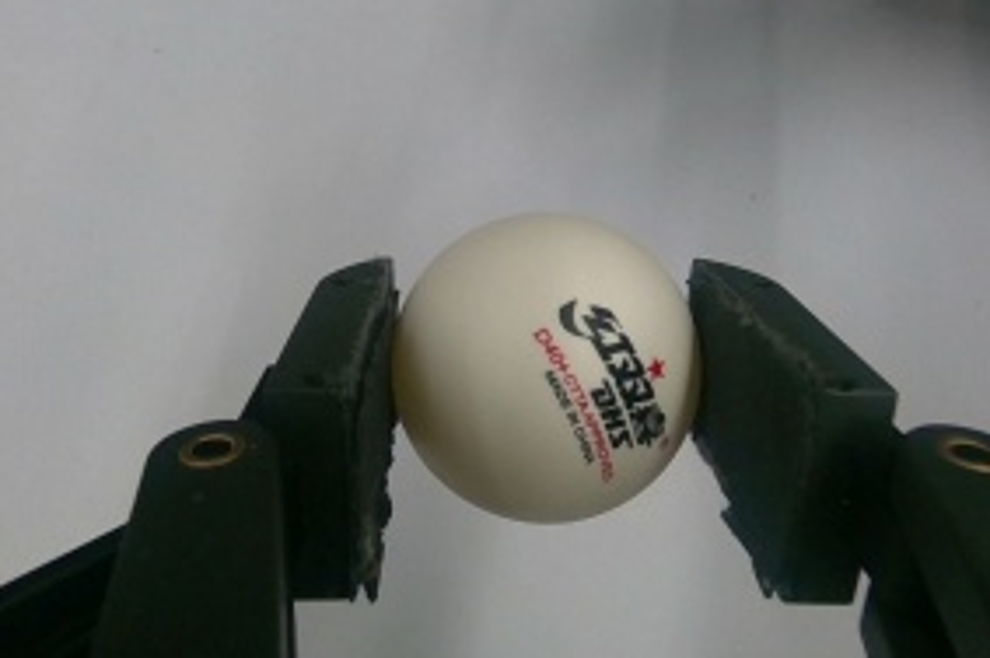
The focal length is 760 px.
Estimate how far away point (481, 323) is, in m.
0.076
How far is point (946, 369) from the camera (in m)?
0.236
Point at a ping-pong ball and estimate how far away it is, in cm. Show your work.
Position in the image: (543, 337)
Edges: (393, 367), (697, 367)
Size in pixels = 697 - 393 = 304 px
True size ≈ 3.2 cm
Distance from the camera = focal length × true size / size in pixels = 760 × 3.2 / 304 = 8.0 cm
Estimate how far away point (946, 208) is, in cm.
25.8
